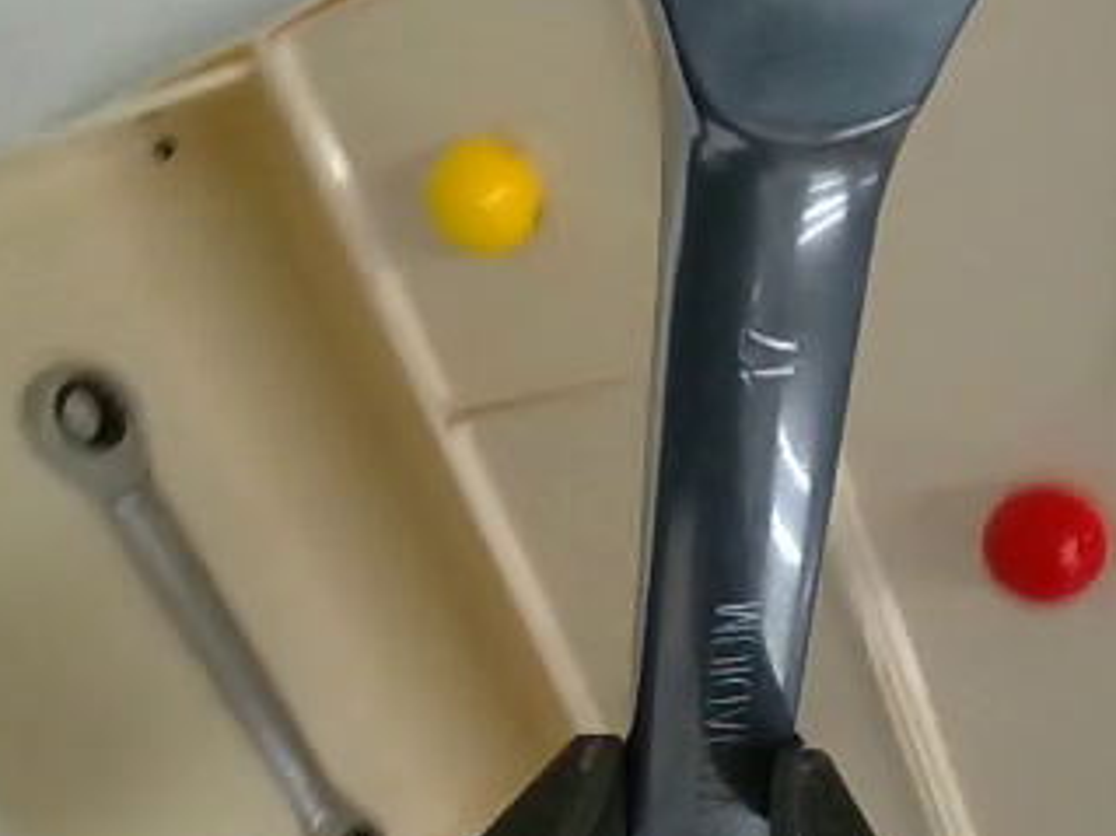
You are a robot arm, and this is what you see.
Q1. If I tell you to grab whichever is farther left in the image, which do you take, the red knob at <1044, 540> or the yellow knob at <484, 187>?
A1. the yellow knob

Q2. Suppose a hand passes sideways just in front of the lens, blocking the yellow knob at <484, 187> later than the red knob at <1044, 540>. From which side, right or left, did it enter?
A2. right

